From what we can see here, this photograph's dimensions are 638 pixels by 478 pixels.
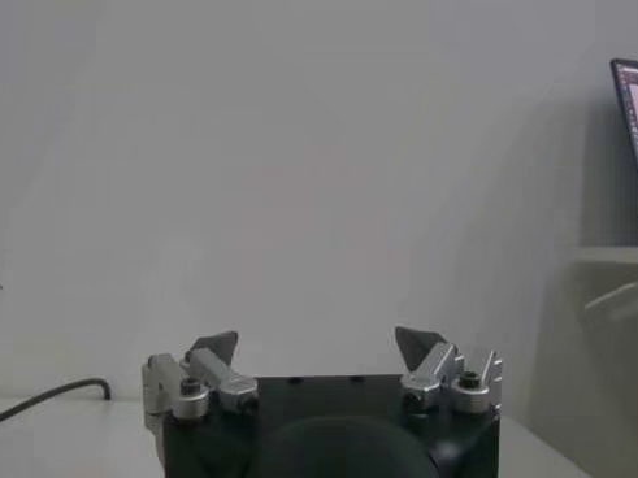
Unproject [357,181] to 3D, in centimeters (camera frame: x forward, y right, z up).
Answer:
(56.8, 5.1, 7.6)

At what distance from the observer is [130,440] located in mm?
414

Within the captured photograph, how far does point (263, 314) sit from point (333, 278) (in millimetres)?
102

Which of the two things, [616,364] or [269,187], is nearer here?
[269,187]

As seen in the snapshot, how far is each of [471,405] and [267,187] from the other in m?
0.442

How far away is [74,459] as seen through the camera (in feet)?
1.222

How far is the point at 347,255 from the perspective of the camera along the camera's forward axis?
566mm

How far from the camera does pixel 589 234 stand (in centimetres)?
62.3

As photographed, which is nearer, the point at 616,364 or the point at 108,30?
the point at 108,30

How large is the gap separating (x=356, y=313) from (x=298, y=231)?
13.2 cm

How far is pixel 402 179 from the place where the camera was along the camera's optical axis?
0.578 meters

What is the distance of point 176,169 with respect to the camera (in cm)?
53.1

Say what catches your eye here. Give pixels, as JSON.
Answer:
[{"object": "cable", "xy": [18, 409]}]

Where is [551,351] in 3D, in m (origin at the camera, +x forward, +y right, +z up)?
(0.612, 0.329, -0.159)

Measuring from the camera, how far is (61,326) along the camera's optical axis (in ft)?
1.683

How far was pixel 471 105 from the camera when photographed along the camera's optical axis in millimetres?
594

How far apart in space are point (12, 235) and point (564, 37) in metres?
0.777
